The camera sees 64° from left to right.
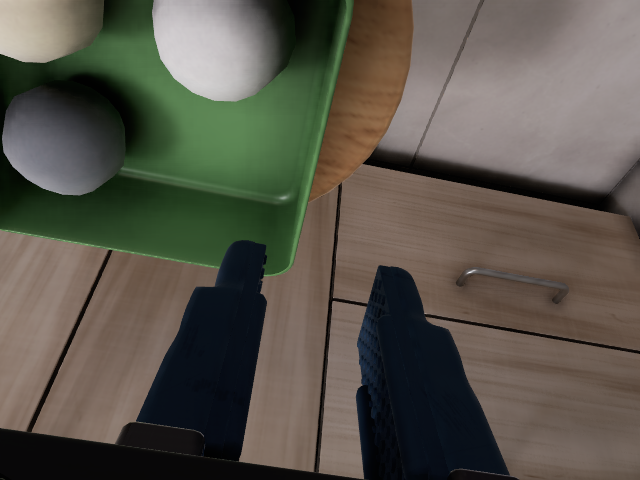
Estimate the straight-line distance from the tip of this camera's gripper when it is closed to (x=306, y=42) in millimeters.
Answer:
175

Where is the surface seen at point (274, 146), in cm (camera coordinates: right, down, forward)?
(-3.0, -6.1, 33.3)

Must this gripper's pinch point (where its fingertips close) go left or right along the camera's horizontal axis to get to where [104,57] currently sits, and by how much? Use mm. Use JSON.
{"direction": "left", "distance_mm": 122}

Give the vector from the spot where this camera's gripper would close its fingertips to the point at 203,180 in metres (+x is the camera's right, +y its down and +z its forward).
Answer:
(-0.081, -0.059, 0.209)

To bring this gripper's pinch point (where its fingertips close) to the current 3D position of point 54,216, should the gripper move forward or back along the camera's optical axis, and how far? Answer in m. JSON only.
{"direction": "forward", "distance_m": 0.174}

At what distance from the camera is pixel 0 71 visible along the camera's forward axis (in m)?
0.305

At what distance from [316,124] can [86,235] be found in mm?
164

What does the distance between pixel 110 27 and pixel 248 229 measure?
146 mm

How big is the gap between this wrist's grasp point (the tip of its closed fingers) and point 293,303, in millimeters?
481

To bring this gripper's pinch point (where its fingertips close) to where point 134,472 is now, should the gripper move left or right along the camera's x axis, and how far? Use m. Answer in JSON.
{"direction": "left", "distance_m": 0.020}

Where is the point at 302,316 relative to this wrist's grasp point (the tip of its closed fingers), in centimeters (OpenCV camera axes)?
(-2.0, 7.7, 46.7)

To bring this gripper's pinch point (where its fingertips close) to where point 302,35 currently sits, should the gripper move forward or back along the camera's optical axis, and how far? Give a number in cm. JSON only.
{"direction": "forward", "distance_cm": 12.0}

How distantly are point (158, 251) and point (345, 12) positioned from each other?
19.6 cm

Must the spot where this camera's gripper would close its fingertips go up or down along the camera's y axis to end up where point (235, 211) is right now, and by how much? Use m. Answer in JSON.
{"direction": "up", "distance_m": 0.036}

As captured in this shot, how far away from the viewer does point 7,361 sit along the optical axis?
20.57 inches

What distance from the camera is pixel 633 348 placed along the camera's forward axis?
0.681 meters

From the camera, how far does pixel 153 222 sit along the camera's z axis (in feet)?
1.110

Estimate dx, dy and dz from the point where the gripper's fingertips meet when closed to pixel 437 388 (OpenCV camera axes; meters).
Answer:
(0.025, 0.013, -0.053)

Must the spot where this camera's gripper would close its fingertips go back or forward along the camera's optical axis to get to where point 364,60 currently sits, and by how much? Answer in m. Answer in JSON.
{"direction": "forward", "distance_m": 0.132}

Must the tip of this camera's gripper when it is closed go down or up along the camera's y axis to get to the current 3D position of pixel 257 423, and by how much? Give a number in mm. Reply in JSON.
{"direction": "down", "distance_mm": 174}
